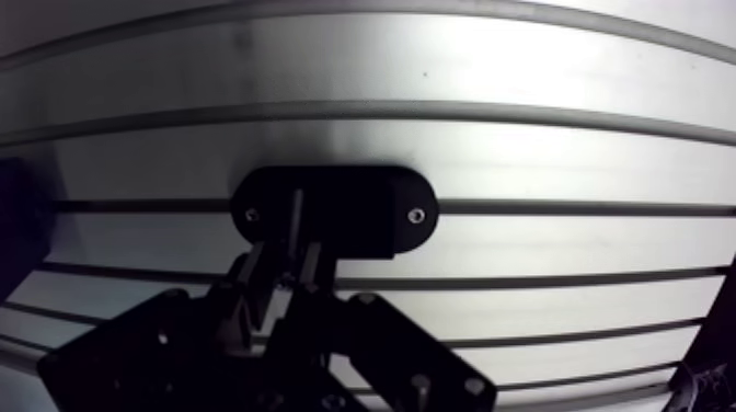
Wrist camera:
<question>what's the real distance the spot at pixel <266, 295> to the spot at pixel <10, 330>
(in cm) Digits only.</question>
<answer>34.7</answer>
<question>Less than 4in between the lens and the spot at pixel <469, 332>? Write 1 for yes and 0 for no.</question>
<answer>0</answer>
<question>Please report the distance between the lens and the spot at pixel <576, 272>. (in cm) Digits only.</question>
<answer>22.9</answer>
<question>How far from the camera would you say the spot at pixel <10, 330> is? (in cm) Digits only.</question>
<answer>29.3</answer>
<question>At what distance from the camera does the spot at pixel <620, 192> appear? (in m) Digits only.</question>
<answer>0.203</answer>
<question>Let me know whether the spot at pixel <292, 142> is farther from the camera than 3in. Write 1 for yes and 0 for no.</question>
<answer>1</answer>
